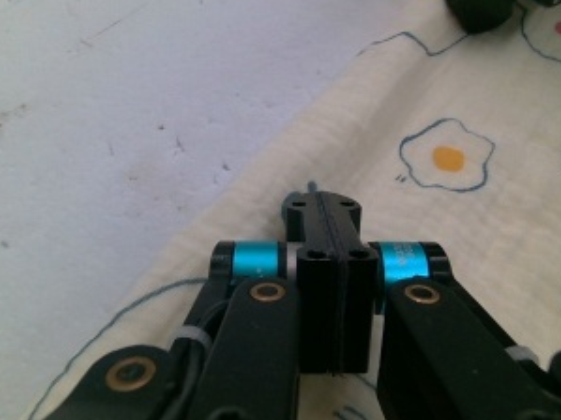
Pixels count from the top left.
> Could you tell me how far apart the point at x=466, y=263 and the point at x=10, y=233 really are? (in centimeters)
roughly 13.0 cm
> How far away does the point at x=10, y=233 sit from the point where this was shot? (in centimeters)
roughly 11.3 cm
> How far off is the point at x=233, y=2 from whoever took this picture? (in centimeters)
roughly 16.1 cm
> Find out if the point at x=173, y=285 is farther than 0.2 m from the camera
nope
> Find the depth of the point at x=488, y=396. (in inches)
roughly 2.0 in
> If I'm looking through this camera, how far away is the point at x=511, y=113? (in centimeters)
roughly 14.6 cm
